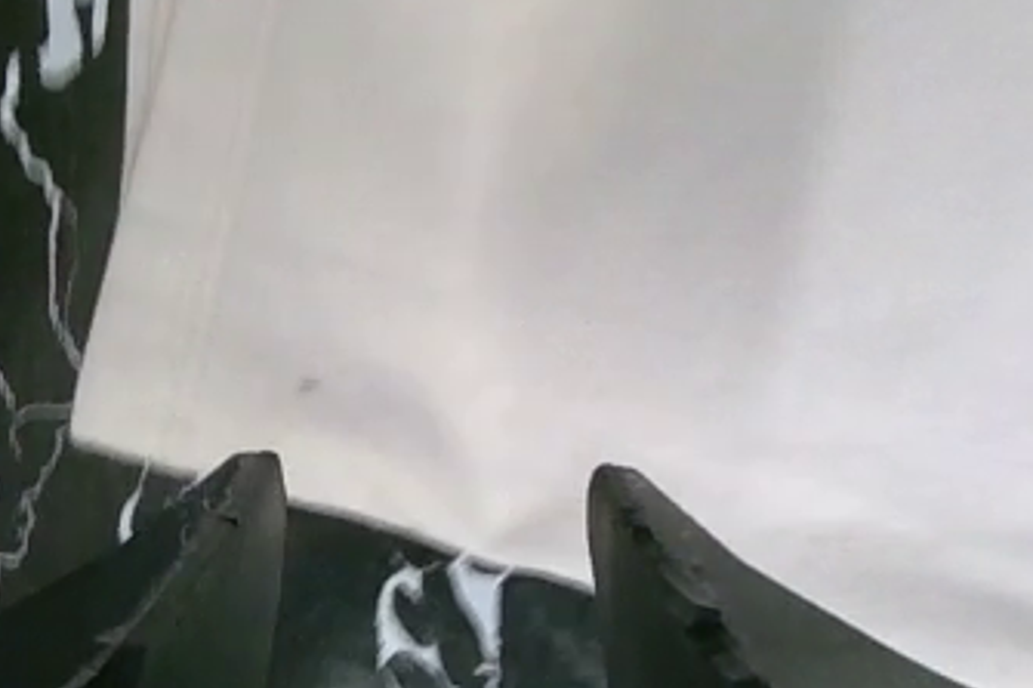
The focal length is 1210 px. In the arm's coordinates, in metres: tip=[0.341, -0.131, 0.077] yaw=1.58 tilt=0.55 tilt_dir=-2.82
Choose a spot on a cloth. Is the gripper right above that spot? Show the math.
Cloth: pixel (812, 53)
Spot straight below the gripper: (506, 333)
Gap right in the image ~ 0.045 m
Gap up in the image ~ 0.049 m
Image right, in the arm's axes = (cos(yaw), sin(yaw)) = (cos(1.58), sin(1.58)) = (-0.009, 1.000)
Image up, in the arm's axes = (-sin(yaw), cos(yaw)) = (-1.000, -0.009)
Move = gap right * image right + gap up * image up = 0.045 * (-0.009, 1.000) + 0.049 * (-1.000, -0.009) = (-0.049, 0.045) m
Target = tip + move = (0.341, -0.131) + (-0.049, 0.045) = (0.292, -0.086) m
Distance to move = sqrt((-0.049)**2 + 0.045**2) = 0.067 m
Lined up (within 0.02 m)? 0.067 >= 0.02, so no
